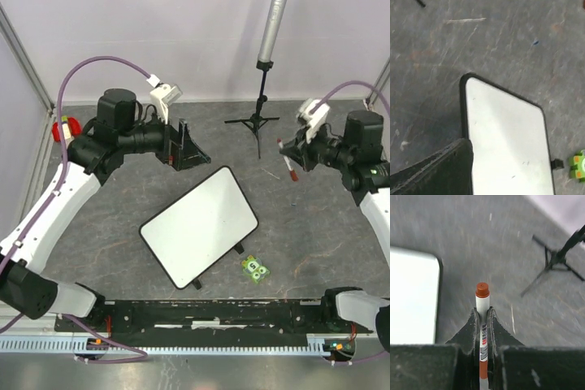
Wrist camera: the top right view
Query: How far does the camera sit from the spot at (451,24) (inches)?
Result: Close to 20.1 in.
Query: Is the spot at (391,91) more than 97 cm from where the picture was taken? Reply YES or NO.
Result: NO.
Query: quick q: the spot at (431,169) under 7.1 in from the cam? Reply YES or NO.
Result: YES.
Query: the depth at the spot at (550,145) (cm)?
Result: Estimated at 48.5 cm.
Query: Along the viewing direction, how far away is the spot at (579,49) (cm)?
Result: I'd say 56.1 cm.
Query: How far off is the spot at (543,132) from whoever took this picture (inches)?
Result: It's roughly 18.0 in from the lens.
